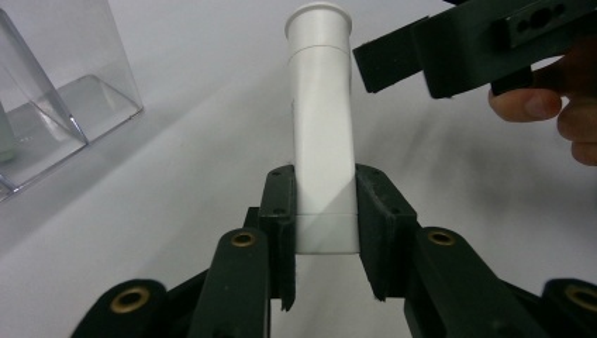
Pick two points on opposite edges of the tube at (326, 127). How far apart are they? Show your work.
Real span ~ 1.6 cm
Opposite edges: (295, 128), (351, 127)
Span in pixels = sqrt((351 - 295)**2 + (128 - 127)**2) = 56 px
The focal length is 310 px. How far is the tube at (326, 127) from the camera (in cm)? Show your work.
Distance from the camera = focal length * real span / span in pixels = 310 * 1.6 / 56 = 8.9 cm
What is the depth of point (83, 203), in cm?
16.1
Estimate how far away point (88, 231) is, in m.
0.153
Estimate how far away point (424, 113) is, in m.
0.245
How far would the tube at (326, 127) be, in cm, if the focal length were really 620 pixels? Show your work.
Distance from the camera = focal length * real span / span in pixels = 620 * 1.6 / 56 = 17.7 cm
